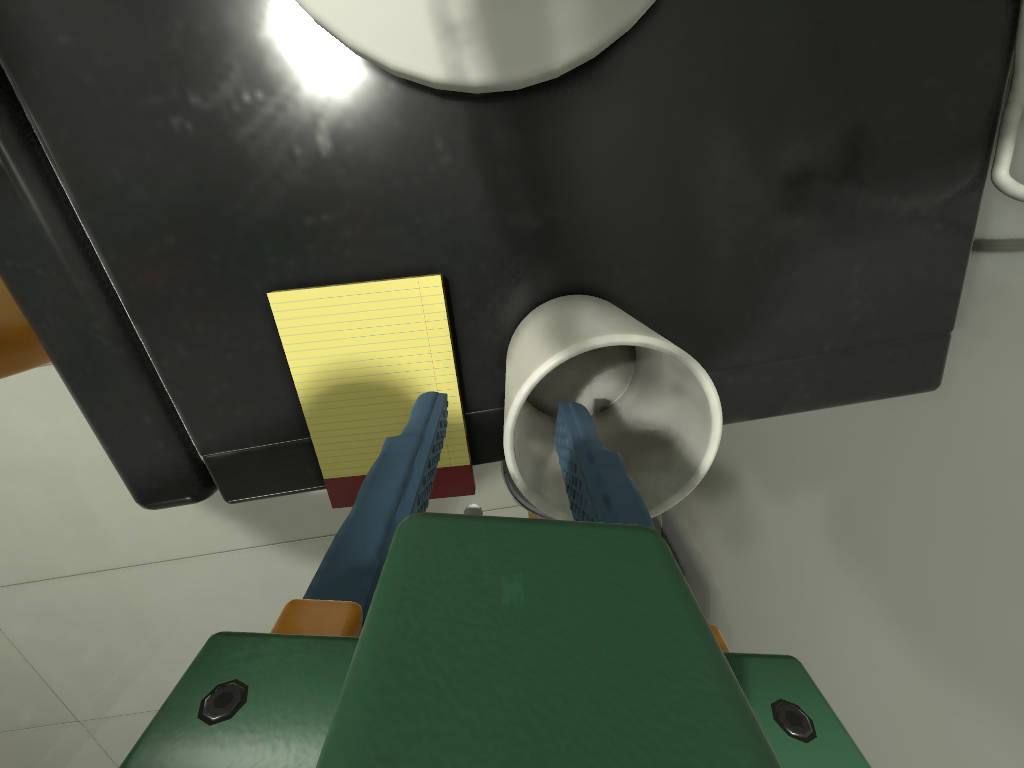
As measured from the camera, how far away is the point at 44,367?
1.002m

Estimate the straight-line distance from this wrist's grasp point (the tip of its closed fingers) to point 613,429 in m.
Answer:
0.083

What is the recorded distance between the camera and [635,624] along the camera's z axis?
0.122 ft

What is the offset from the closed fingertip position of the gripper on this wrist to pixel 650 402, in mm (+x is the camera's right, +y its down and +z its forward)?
(73, -4, 43)

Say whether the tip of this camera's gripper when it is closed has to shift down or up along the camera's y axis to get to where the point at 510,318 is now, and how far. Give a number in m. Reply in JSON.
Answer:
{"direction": "up", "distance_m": 0.049}

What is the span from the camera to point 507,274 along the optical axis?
0.225 metres

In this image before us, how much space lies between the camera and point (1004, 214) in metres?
0.237

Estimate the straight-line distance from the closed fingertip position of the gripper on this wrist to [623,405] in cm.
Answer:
9.5

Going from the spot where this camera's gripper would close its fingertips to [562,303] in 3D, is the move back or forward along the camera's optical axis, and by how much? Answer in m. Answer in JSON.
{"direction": "forward", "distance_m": 0.039}

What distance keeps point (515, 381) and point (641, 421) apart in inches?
3.31

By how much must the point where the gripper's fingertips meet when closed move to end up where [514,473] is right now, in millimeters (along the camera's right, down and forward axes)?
(5, 20, -10)

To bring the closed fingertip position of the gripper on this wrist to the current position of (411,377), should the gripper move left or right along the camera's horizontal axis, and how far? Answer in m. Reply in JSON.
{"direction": "left", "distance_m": 0.052}

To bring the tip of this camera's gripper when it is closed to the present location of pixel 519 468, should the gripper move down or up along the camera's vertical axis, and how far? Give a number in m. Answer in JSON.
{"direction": "down", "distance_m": 0.019}

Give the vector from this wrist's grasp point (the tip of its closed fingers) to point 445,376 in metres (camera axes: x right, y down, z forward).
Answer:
(-0.033, -0.017, 0.069)

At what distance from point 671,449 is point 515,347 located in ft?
0.272

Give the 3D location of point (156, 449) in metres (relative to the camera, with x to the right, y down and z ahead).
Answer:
(-0.220, 0.041, 0.263)

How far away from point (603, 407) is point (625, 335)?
0.366ft

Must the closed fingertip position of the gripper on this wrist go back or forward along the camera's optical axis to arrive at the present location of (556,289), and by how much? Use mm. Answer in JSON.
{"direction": "forward", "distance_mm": 61}

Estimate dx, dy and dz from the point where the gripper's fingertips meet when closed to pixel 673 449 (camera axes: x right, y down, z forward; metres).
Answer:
(0.072, 0.015, 0.011)

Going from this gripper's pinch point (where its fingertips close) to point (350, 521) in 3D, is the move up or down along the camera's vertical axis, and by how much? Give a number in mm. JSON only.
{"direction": "down", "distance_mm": 17}
